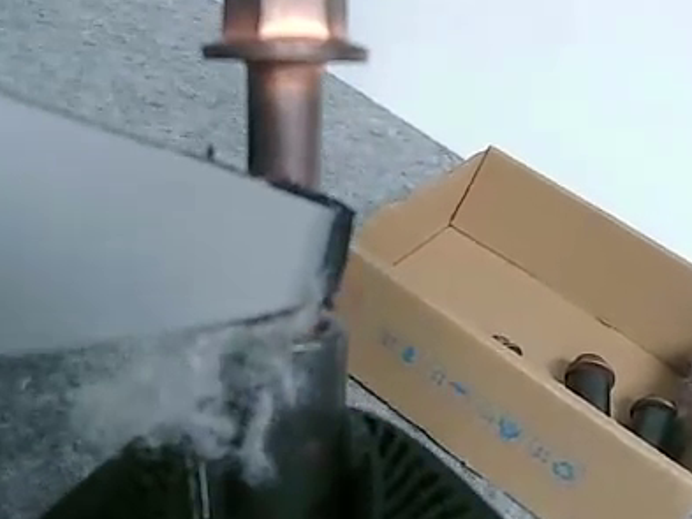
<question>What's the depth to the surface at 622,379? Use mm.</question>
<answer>About 368 mm.</answer>
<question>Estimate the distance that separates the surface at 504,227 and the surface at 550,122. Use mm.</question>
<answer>About 97 mm.</answer>
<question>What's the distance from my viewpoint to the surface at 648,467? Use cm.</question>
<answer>About 25.3 cm.</answer>
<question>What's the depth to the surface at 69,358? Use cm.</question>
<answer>About 27.1 cm.</answer>
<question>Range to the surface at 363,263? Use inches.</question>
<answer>About 11.2 in.</answer>
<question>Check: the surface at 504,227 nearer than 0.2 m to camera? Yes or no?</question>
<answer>No.</answer>
